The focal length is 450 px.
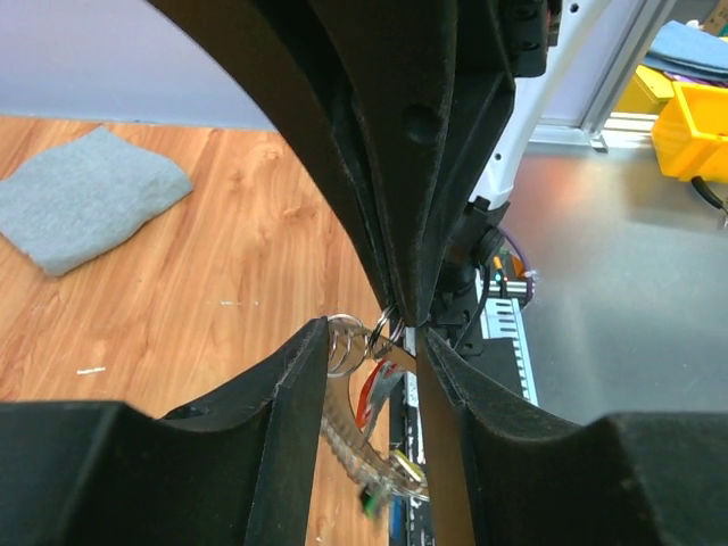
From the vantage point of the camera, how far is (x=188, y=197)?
566 mm

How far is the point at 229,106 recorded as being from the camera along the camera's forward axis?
68.2 centimetres

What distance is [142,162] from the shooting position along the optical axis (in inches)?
22.22

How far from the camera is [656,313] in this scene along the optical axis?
50.8cm

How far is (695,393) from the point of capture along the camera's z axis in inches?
17.88

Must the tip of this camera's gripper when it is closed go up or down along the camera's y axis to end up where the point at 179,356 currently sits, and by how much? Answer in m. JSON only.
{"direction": "down", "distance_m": 0.062}

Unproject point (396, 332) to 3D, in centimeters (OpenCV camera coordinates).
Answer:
(0.8, 1.8, 14.5)

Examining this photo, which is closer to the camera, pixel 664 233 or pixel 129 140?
pixel 664 233

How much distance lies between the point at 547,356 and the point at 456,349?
3.96 inches

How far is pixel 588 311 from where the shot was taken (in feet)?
1.655

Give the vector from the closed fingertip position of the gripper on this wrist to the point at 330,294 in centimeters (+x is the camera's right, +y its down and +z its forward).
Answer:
(-4.5, 0.0, 34.8)

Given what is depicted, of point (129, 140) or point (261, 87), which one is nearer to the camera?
point (261, 87)

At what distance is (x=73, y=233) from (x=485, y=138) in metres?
0.517

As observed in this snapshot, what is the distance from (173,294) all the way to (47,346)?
129 millimetres

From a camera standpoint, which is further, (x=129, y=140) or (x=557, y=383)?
(x=129, y=140)

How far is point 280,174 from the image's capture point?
59.8 cm

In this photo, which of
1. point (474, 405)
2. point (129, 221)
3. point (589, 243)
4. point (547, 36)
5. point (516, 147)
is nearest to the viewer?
point (474, 405)

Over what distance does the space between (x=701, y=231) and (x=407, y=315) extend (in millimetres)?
621

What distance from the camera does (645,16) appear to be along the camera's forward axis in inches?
21.63

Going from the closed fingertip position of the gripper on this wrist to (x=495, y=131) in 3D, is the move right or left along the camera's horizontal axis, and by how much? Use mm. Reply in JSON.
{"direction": "right", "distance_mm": 39}

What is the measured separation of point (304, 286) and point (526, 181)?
0.345m

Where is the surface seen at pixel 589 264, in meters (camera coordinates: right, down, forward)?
(0.269, -0.016, 0.543)

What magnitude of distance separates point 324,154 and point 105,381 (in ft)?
1.415

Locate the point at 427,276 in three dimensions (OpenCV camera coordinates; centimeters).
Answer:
(1.7, 0.0, 13.4)

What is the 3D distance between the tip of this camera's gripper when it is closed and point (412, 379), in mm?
315

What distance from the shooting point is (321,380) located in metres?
0.111

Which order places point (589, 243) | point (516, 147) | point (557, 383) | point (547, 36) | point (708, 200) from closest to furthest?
point (547, 36), point (516, 147), point (557, 383), point (589, 243), point (708, 200)
